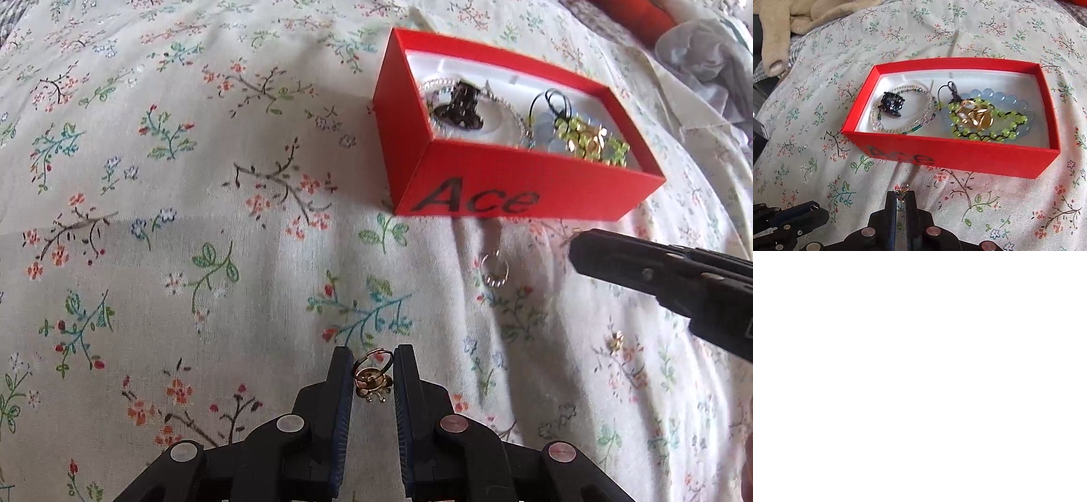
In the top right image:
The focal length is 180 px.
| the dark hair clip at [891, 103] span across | 2 cm. |
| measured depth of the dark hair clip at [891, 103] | 17 cm. |
